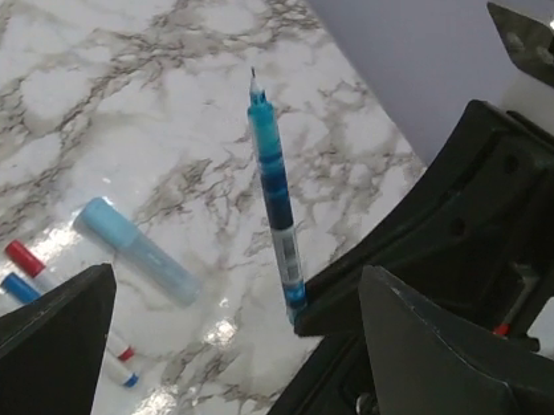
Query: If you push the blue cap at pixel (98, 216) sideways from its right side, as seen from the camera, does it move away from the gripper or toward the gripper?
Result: away from the gripper
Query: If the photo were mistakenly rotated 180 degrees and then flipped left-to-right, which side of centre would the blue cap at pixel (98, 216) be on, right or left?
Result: left
